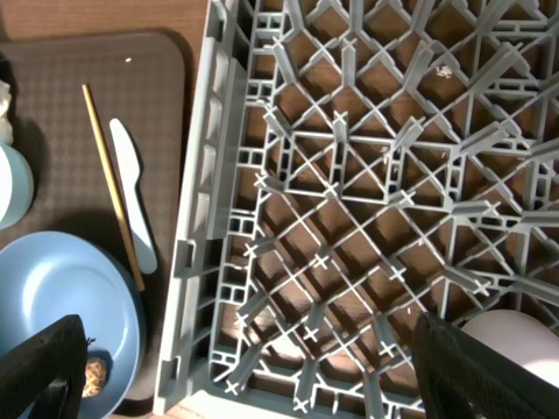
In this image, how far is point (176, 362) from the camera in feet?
1.012

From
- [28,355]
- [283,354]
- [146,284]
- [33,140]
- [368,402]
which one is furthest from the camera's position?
[33,140]

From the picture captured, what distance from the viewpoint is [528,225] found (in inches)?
12.64

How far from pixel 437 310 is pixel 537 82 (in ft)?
0.679

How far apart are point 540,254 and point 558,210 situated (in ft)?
0.126

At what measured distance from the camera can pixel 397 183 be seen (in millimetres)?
344

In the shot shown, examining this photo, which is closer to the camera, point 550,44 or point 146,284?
point 550,44

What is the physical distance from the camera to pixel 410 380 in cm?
8.9

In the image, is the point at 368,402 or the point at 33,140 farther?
the point at 33,140

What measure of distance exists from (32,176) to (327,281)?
1.173ft

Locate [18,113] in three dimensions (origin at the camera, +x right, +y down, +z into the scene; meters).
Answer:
(-0.317, -0.117, 0.434)

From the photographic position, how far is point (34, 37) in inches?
17.17

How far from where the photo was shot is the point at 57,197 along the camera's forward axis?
0.419m

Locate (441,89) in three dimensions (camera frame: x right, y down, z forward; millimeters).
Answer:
(144, -108, 346)

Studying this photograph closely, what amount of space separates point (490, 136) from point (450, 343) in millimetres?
274

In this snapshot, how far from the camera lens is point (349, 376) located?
0.357 m

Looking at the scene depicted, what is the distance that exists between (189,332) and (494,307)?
25.9cm

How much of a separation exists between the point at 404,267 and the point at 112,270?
277mm

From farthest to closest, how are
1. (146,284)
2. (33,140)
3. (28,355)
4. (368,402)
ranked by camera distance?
(33,140), (146,284), (368,402), (28,355)

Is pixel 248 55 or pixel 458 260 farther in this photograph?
pixel 248 55

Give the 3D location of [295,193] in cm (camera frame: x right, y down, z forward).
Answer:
(1.4, -1.5, 36.1)

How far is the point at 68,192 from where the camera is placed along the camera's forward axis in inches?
16.41

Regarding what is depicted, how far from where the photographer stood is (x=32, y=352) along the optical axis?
6.8 cm
